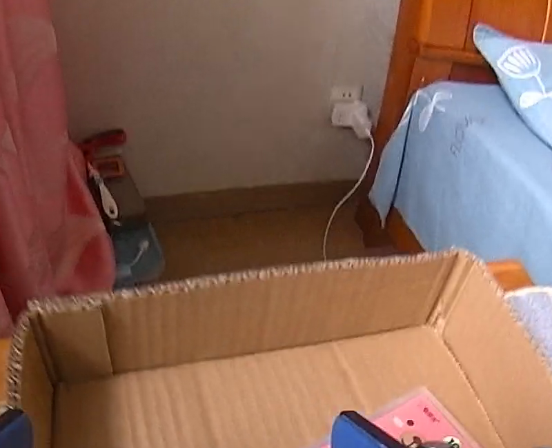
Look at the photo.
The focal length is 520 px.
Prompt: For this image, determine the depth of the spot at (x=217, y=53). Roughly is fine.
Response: 1.01 metres

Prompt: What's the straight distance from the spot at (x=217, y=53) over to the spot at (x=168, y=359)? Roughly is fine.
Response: 0.86 metres

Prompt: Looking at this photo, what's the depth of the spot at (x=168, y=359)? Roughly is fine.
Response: 0.26 metres

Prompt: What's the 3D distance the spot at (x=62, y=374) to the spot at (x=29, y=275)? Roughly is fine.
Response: 0.28 metres

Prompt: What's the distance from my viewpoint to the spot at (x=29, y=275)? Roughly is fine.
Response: 0.49 metres

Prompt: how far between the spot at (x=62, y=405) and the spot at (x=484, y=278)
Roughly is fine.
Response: 0.24 metres

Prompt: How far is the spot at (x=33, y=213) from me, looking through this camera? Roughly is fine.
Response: 0.54 metres

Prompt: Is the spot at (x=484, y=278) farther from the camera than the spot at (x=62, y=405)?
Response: Yes

